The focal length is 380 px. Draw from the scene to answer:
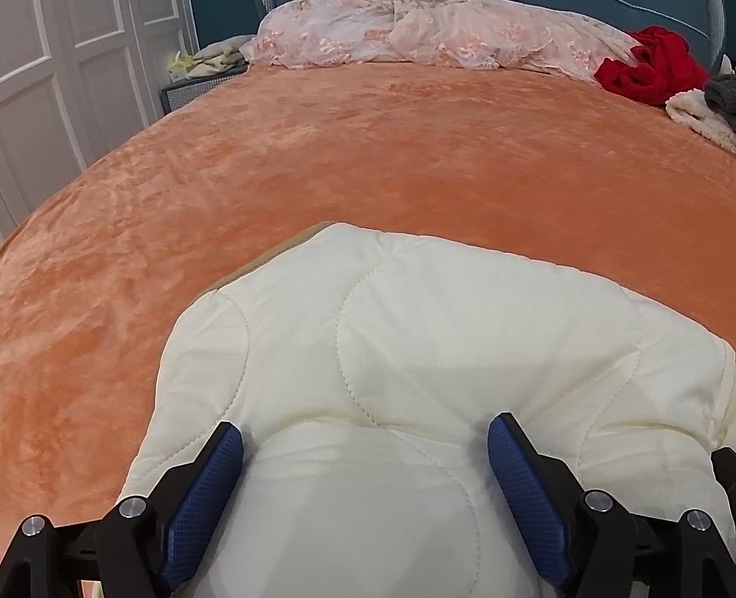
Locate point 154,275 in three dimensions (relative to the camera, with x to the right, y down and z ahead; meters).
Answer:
(-0.145, -0.018, 0.235)

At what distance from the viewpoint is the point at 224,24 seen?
132.8 cm

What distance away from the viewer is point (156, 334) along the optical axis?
0.193 m

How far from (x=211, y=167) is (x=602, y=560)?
1.410ft

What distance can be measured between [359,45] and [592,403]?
1.052 metres

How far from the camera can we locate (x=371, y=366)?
0.382 feet

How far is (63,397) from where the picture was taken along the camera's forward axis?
0.526ft

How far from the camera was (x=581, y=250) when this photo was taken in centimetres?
22.9

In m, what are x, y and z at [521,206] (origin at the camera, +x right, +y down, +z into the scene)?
(0.116, -0.072, 0.273)

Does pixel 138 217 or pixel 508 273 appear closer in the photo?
pixel 508 273

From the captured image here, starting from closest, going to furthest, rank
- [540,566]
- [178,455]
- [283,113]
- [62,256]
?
[540,566] → [178,455] → [62,256] → [283,113]

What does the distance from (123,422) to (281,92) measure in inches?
26.64

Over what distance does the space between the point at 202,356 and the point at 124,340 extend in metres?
0.099

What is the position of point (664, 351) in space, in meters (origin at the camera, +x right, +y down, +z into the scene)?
(0.102, 0.016, 0.104)

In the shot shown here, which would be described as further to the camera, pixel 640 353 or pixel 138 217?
pixel 138 217

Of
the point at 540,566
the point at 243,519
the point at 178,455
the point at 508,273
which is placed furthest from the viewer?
the point at 508,273

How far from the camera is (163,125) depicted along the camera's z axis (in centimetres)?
57.6

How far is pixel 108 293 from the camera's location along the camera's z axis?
22.5cm

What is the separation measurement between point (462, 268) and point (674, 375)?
0.279 feet

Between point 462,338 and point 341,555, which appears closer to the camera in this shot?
point 341,555

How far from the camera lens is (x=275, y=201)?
0.297m

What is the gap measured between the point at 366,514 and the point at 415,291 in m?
0.074

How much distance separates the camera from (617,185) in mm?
307
